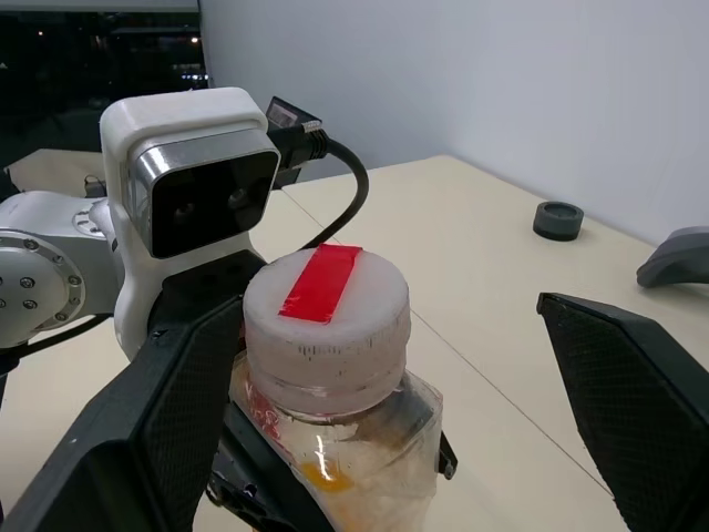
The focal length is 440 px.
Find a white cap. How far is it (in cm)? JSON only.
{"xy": [326, 321], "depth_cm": 9.3}
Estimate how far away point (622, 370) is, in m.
0.073
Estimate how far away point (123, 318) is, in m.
0.157
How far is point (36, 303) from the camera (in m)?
0.208
